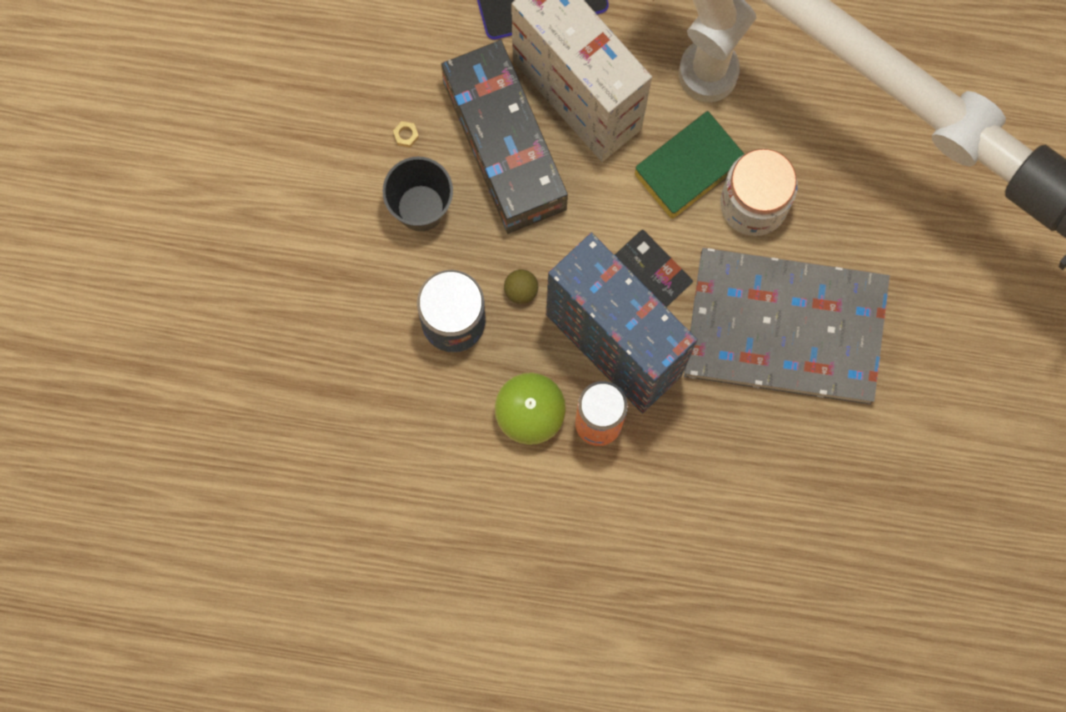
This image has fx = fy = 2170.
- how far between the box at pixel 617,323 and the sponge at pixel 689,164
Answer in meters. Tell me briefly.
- I'd say 0.31 m.
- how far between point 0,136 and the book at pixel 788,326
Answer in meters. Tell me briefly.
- I'd say 0.94 m.
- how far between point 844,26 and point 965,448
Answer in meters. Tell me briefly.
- I'd say 0.55 m.
